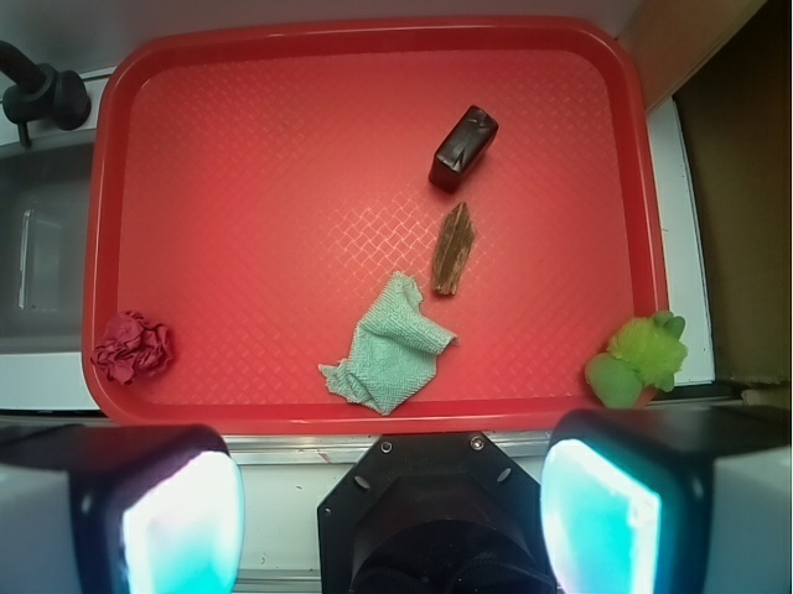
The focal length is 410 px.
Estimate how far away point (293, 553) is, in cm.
27.5
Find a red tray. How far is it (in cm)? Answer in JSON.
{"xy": [248, 73], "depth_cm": 30.9}
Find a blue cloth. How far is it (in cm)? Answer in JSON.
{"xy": [395, 344], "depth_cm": 27.0}
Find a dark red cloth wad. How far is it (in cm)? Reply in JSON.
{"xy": [130, 347], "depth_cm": 26.8}
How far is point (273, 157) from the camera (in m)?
0.299
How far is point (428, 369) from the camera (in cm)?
27.2
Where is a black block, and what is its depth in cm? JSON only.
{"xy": [464, 146], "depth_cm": 25.5}
